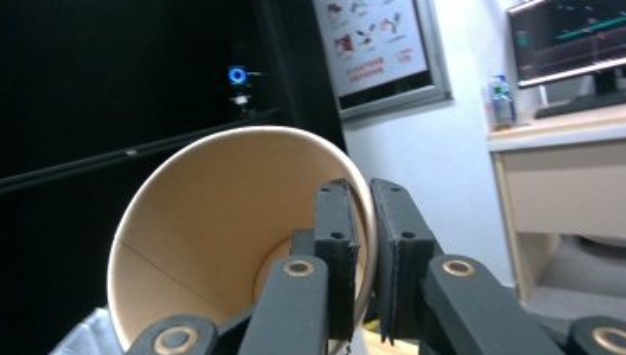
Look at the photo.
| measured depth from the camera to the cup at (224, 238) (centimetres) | 17 |
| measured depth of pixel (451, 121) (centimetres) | 147 |
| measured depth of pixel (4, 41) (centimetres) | 107 |
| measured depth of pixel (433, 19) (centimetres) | 138 |
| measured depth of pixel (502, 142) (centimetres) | 135 |
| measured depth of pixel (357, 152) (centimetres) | 185 |
